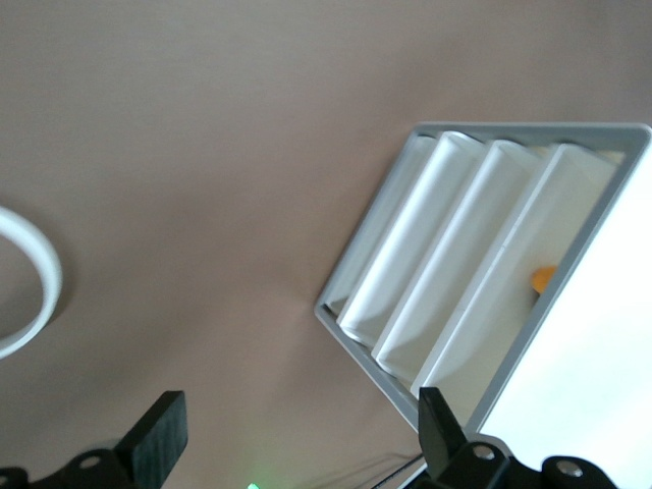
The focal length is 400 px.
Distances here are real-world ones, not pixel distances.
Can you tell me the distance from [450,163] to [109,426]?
51.6 centimetres

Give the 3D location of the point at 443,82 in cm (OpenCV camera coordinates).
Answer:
(15.0, -22.0, 51.6)

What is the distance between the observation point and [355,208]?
1.715ft

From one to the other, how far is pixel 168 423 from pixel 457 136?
405 millimetres

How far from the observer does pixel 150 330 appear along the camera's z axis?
1.519ft

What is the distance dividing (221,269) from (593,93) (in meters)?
0.641

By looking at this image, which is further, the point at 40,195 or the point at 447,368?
the point at 40,195

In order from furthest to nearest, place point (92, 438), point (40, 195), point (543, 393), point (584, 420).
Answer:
point (92, 438), point (40, 195), point (584, 420), point (543, 393)

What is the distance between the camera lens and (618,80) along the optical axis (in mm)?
646

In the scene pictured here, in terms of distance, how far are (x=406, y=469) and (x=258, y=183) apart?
2.014 feet

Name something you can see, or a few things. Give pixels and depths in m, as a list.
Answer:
- white cabinet [572,335]: 0.291 m

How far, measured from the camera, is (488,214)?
399mm

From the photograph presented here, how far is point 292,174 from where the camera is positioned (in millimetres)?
474

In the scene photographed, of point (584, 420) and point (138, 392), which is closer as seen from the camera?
point (584, 420)

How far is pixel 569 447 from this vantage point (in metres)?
0.343

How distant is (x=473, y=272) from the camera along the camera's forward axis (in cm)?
41.4

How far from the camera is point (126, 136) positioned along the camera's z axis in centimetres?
39.2

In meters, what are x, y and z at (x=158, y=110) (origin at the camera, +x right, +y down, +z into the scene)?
(-0.172, -0.140, 0.396)
